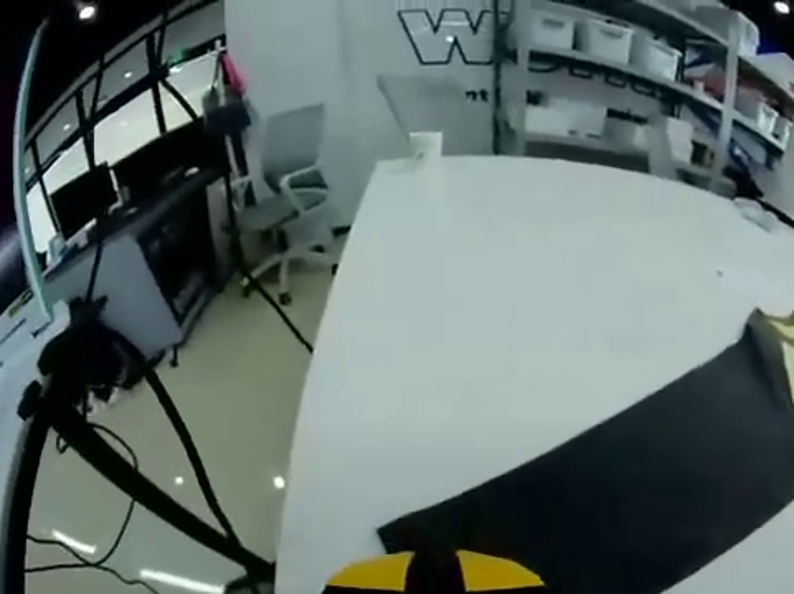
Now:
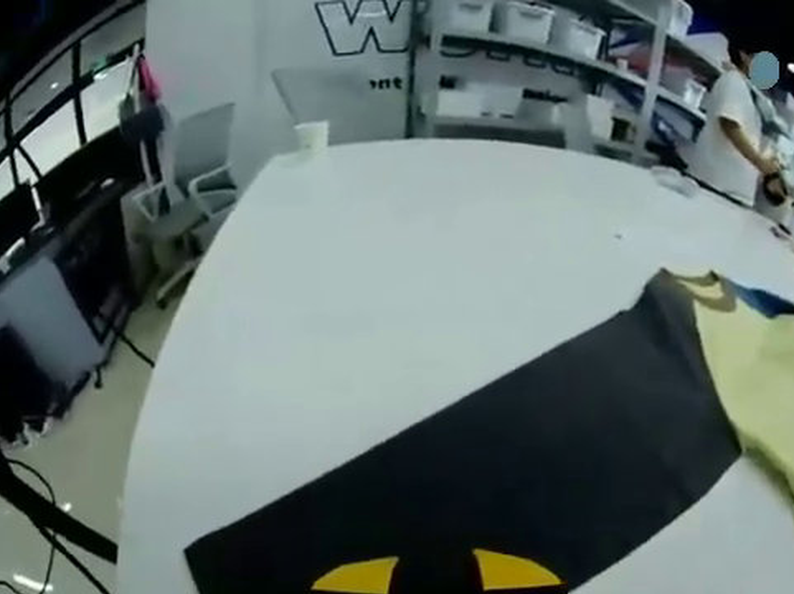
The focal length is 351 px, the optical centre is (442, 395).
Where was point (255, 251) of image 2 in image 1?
[399, 253]
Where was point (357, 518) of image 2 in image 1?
[548, 503]
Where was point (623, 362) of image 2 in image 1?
[733, 390]
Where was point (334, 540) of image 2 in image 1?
[529, 521]
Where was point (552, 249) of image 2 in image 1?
[669, 283]
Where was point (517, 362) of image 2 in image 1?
[658, 382]
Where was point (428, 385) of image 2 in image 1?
[593, 395]
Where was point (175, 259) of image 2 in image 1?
[261, 251]
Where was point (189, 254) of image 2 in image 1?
[276, 248]
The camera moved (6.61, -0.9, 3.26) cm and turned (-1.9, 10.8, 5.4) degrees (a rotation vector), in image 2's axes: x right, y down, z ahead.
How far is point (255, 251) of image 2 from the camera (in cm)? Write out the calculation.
Same point in image 1: (399, 253)
Lens distortion: too large to triangulate
Estimated depth ≈ 30.2 cm
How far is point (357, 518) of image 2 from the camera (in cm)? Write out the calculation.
Same point in image 1: (548, 503)
Lens distortion: too large to triangulate
Estimated depth ≈ 14.9 cm
